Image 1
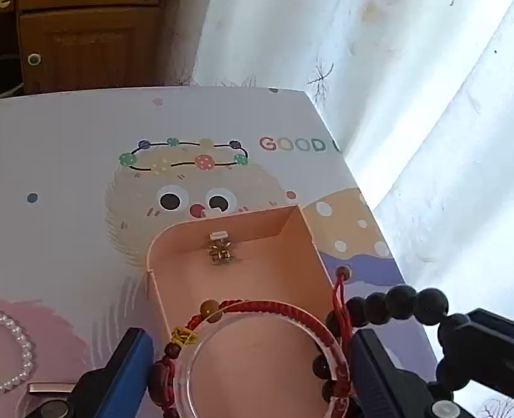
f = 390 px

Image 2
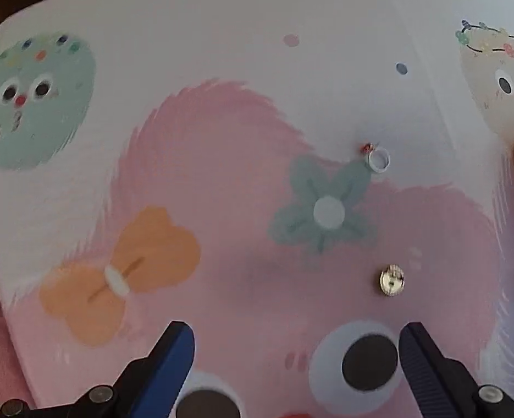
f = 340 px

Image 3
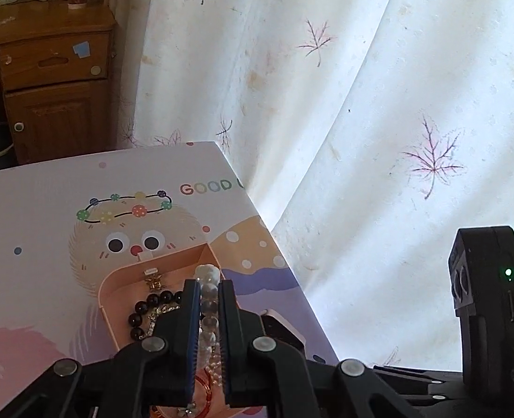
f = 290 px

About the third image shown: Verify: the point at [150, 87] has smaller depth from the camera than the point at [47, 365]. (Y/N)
N
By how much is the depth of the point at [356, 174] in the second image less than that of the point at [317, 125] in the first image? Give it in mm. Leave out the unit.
255
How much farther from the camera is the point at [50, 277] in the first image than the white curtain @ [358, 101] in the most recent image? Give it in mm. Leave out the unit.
43
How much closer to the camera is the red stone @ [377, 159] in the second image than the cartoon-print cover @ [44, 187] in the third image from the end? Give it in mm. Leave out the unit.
91
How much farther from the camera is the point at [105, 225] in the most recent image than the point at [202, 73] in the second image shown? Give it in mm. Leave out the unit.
107
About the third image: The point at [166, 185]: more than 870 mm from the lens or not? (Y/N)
N
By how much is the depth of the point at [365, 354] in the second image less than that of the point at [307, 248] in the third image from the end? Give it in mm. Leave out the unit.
109
